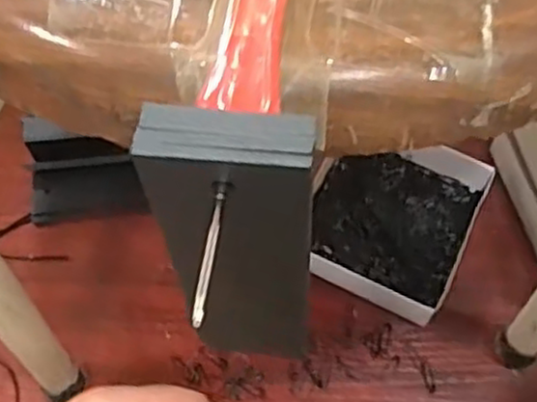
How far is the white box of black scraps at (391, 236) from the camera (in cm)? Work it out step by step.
Edge pixels: (447, 148), (381, 309)
Real size ≈ 10.9 cm
Apparent size = √((447 − 381)² + (309 − 148)²) = 174 px
Focal length ≈ 730 px
Depth = focal length × real size ÷ apparent size = 730 × 10.9 ÷ 174 = 45.7 cm
